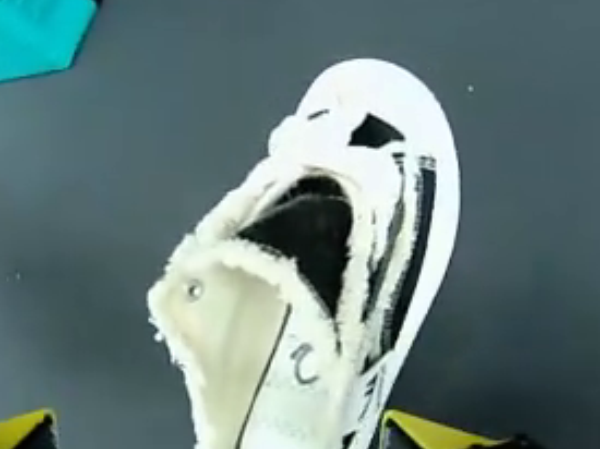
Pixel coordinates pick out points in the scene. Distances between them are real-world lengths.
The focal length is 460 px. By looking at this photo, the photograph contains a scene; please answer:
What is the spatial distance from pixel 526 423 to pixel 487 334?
2.13 inches

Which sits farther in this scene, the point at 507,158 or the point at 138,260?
the point at 138,260

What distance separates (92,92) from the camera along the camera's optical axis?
15.44 inches

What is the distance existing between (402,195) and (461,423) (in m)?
0.124

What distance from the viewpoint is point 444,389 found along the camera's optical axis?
8.92 inches

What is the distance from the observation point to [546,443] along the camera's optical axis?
0.650ft

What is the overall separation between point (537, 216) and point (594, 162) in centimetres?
5.2

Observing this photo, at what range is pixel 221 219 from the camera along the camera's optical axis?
19.2cm

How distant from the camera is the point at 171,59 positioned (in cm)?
36.3

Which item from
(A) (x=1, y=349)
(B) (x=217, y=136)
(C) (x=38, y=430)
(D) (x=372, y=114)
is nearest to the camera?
(C) (x=38, y=430)

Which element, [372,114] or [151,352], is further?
[151,352]

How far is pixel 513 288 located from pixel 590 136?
0.342ft

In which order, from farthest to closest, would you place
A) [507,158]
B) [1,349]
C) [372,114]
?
[1,349]
[507,158]
[372,114]

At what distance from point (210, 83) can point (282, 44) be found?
6.4cm

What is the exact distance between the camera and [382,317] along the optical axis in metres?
0.197

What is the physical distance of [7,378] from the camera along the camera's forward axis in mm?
341

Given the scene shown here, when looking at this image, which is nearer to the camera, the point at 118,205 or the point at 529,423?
the point at 529,423

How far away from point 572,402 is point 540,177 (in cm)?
12.3

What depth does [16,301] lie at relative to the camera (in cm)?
35.9

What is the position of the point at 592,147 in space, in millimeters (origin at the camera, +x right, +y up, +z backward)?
(176, 46, -230)

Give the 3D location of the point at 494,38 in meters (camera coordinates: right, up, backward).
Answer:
(0.133, 0.122, -0.268)

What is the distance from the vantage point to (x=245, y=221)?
0.638 feet

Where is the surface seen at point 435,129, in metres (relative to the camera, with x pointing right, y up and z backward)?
(0.071, 0.048, -0.227)
